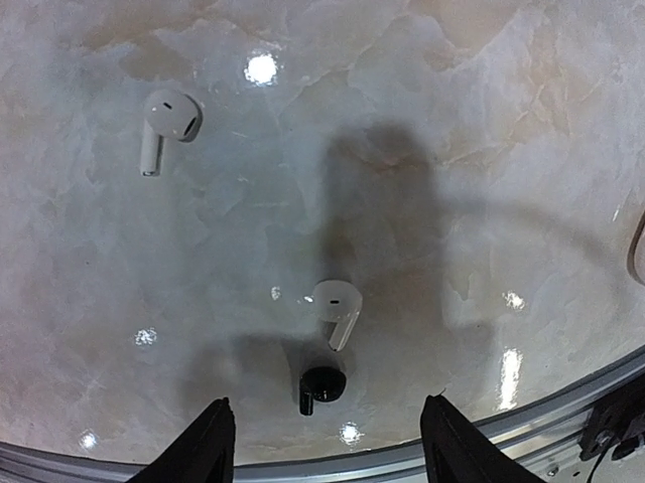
(1) If the aim is to nudge the white earbud at column 166, row 123 so it ends up further from the black earbud at column 320, row 383, should the gripper contact the white earbud at column 166, row 123 on its right or left side from the camera's perspective?
Solution: right
(2) Moving from the black earbud at column 320, row 383 to the white earbud at column 166, row 123, does the horizontal pixel coordinate increase?
Solution: no
(3) If your eyes travel down the frame, which of the black earbud at column 320, row 383 or the white earbud at column 166, row 123 is the final one they meet?
Solution: the black earbud
